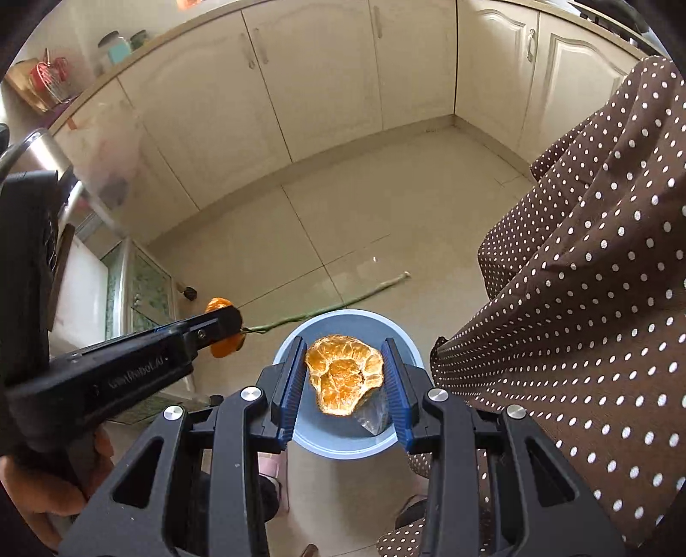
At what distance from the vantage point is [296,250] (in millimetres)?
850

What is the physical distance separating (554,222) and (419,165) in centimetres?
93.0

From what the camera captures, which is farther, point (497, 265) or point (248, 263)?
point (248, 263)

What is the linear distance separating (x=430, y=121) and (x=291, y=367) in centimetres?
133.1

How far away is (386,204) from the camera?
893 millimetres

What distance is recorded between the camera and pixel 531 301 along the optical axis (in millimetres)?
136

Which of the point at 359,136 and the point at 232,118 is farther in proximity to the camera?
the point at 359,136

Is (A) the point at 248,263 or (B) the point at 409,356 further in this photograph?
(A) the point at 248,263

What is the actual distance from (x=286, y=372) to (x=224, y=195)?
3.385 ft

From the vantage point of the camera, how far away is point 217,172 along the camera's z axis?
0.855 m

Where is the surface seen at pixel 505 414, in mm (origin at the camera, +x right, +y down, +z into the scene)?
(51, 42, 62)

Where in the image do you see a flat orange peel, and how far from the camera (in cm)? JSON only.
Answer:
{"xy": [343, 375], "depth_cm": 10.8}

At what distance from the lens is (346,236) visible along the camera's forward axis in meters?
0.846

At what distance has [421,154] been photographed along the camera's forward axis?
101.8 cm

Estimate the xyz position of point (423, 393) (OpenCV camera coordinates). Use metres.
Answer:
(0.027, 0.038, 0.080)

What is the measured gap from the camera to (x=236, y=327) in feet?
0.502

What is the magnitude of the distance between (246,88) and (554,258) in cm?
91.9

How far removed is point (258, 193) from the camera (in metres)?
1.015
